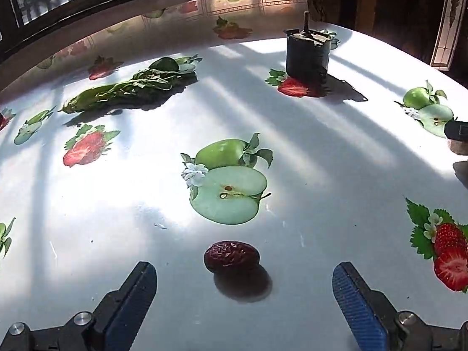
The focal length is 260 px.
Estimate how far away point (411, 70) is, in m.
0.282
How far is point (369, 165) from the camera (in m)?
0.206
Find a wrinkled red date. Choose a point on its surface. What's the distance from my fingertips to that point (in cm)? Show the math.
Where the fingertips would meet: at (244, 261), depth ~ 13.1 cm
Wrinkled red date: at (226, 255), depth ~ 14.5 cm
Forward = object depth - fingertip depth = 14.5 - 13.1 = 1.4 cm
Right of the fingertips ~ -1.1 cm
Down from the fingertips ~ 0.0 cm
Total distance = sqrt(forward**2 + right**2 + down**2) = sqrt(1.4**2 + (-1.1)**2 + 0.0**2) = 1.8 cm
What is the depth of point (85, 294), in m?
0.143
